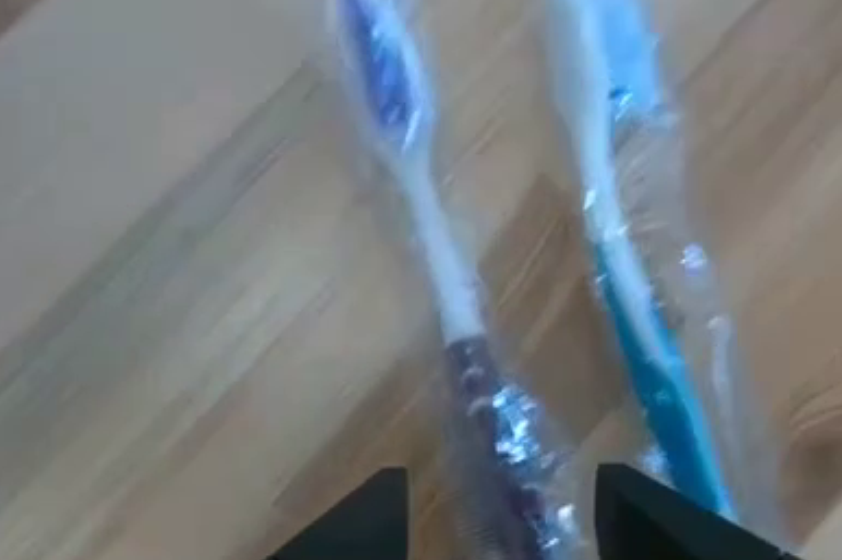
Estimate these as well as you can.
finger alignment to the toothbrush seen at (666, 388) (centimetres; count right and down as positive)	(+3.0, -0.7)
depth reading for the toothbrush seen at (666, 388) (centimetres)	12.8
